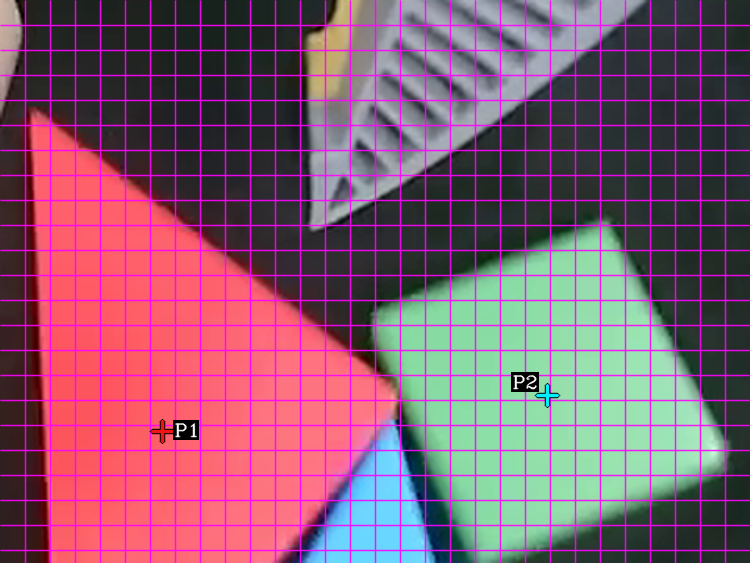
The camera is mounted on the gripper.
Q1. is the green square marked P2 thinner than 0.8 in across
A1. no

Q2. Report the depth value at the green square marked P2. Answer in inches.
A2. Approximately 6.1 in.

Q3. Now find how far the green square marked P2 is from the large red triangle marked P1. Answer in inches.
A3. It comes to 2.0 in.

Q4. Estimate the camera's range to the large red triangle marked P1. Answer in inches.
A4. Roughly 6.3 in.

